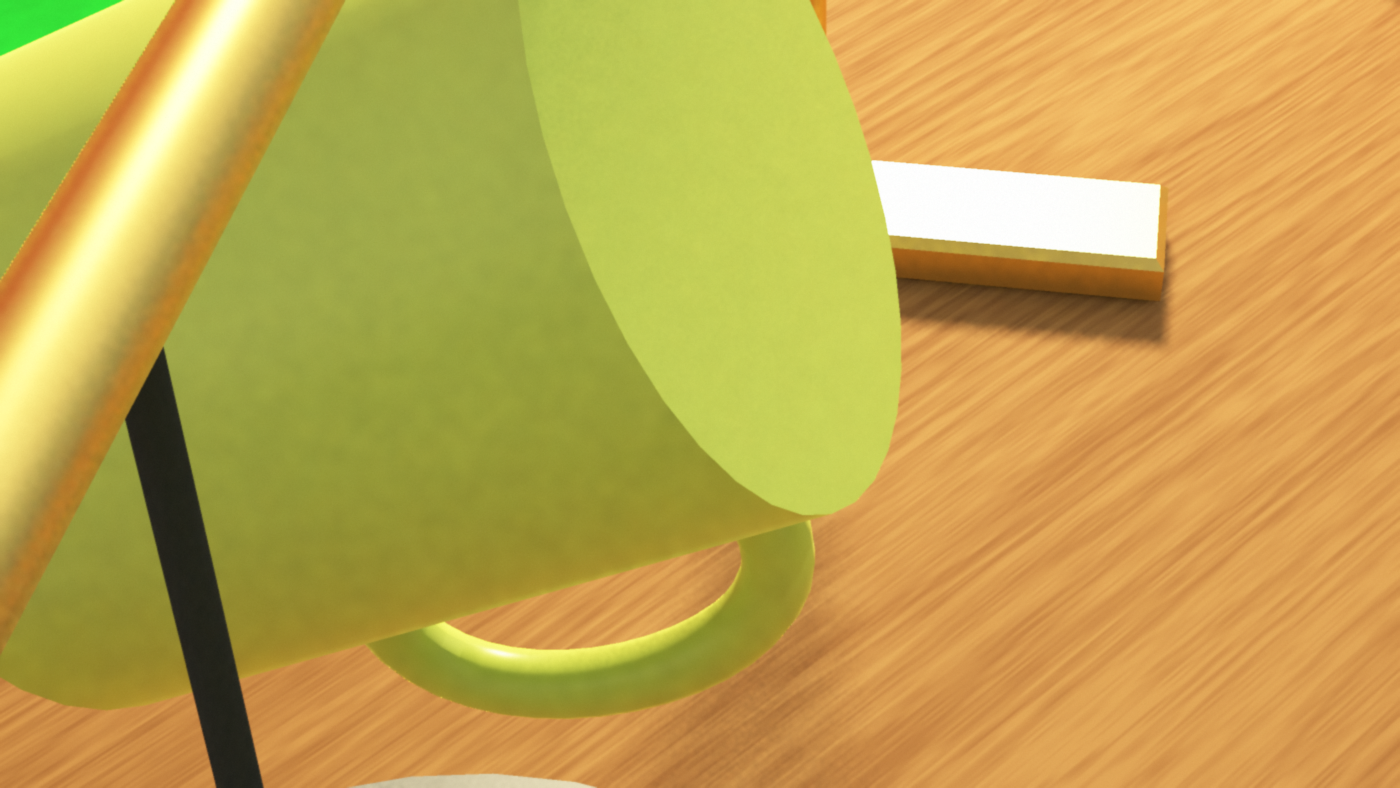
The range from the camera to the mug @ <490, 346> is 24.7 centimetres.
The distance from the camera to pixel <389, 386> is 25.3 centimetres.
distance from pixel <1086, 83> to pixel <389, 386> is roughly 35.7 centimetres
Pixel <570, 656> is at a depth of 34.2 centimetres.
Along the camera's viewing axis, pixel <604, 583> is 45.8 centimetres out.
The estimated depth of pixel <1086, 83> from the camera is 57.9 centimetres.
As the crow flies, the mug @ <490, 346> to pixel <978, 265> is 28.2 centimetres.
